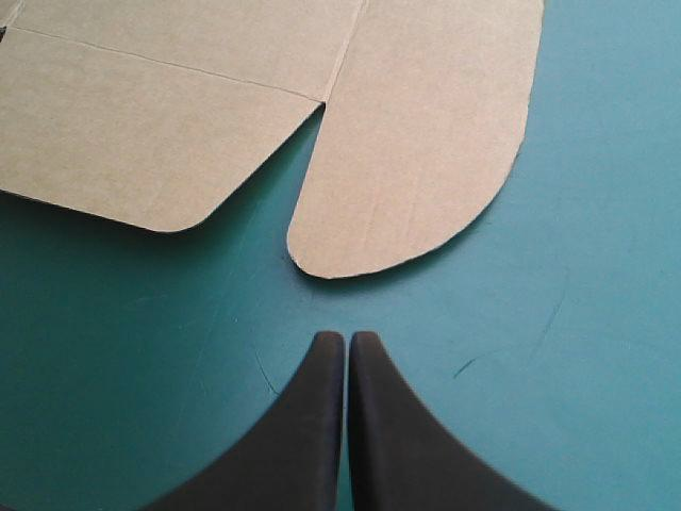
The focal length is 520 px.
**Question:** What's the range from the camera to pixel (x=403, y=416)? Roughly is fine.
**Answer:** Around 3 inches

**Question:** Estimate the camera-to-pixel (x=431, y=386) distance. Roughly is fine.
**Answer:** Around 8 inches

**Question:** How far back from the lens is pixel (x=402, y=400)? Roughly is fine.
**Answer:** Around 3 inches

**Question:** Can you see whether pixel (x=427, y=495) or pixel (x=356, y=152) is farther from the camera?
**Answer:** Pixel (x=356, y=152)

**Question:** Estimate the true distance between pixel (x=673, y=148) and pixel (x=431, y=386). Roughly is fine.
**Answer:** Around 6 inches

